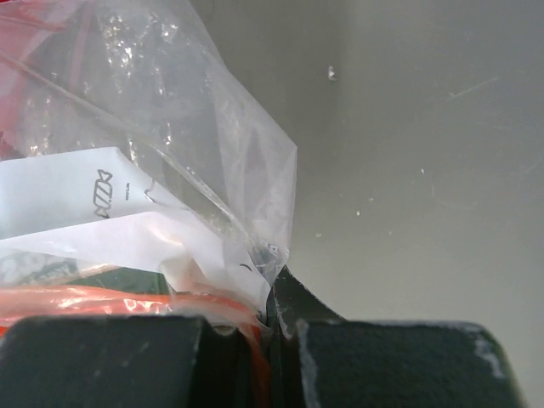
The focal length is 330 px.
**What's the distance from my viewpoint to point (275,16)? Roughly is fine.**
~0.19m

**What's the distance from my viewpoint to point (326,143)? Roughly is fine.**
~0.21m

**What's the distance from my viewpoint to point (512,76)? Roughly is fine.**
~0.16m

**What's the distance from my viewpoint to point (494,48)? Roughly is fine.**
~0.16m

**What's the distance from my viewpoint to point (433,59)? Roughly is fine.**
~0.17m

